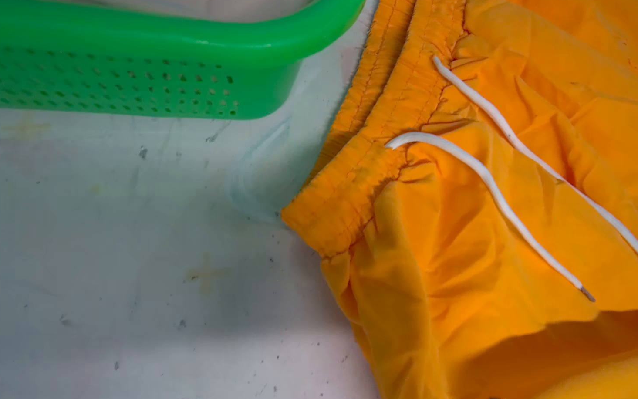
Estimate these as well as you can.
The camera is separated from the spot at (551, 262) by 0.19 m.
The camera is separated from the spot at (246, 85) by 0.17 m.
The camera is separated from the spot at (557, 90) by 0.24 m.
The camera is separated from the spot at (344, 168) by 0.20 m.
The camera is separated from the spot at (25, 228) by 0.18 m.
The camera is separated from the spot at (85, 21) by 0.12 m.
